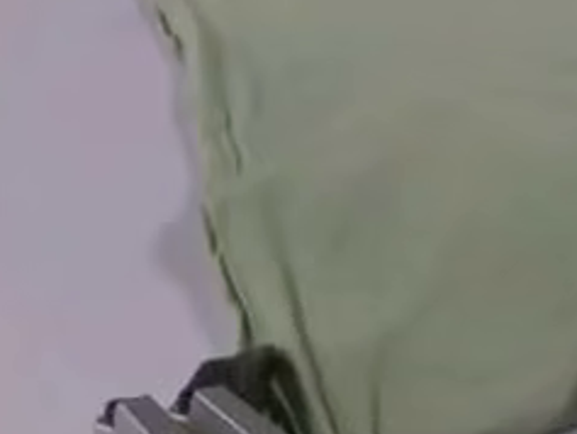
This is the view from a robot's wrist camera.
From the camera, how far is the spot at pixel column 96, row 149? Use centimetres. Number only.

32.0

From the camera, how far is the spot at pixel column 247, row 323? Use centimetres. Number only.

24.5

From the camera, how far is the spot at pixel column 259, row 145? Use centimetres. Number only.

31.5

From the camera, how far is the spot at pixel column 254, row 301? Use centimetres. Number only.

24.9

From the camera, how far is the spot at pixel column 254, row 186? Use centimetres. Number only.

29.4

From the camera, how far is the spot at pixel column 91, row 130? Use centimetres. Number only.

33.0

